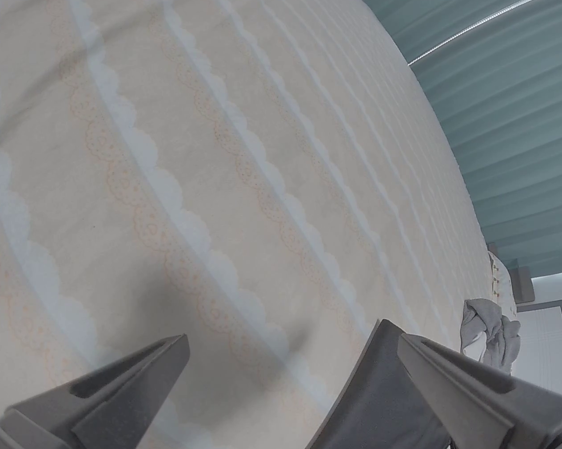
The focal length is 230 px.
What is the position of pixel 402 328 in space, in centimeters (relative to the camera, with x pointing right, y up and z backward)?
(14.4, -12.4, -23.8)

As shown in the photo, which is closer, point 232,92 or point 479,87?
point 232,92

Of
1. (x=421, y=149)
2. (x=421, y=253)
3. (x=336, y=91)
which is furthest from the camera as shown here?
(x=421, y=149)

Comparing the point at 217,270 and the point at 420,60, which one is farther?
the point at 420,60

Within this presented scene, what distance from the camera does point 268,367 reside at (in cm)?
13.0

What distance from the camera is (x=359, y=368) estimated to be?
0.17m

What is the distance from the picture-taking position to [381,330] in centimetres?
19.7

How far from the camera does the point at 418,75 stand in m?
1.11

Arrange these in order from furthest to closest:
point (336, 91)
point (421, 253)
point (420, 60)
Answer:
point (420, 60), point (421, 253), point (336, 91)

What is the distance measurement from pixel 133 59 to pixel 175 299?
0.16 metres

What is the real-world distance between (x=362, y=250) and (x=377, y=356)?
0.10 meters

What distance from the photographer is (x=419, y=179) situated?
402 millimetres

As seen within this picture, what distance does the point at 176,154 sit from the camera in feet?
0.43

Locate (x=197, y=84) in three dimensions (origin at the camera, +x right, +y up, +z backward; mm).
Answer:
(-62, 104, -151)

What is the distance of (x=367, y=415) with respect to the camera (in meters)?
0.15

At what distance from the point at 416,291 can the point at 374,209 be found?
0.14 m

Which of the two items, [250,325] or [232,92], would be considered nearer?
[250,325]

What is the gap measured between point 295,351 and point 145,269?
109 mm

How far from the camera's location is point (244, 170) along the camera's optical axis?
0.16 metres

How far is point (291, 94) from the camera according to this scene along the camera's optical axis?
21.5 centimetres

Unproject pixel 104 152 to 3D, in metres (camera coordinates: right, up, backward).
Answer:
(-0.095, 0.039, -0.104)

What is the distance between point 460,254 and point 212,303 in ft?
2.17

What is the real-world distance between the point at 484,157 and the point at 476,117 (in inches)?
9.83
